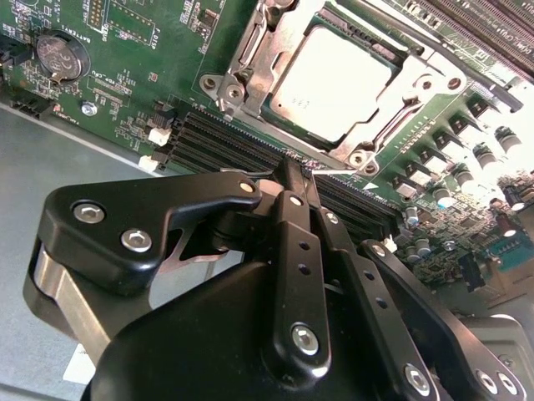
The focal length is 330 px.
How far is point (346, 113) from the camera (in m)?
0.151
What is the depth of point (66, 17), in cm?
14.4
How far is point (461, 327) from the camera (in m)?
0.094
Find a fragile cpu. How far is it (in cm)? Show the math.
Pixel: (335, 80)
Opposite edges: (308, 130), (357, 46)
Apparent size = √((357 − 308)² + (130 − 46)²) = 97 px
Real size ≈ 4.2 cm
Distance from the camera = focal length × real size / apparent size = 330 × 4.2 / 97 = 14.3 cm
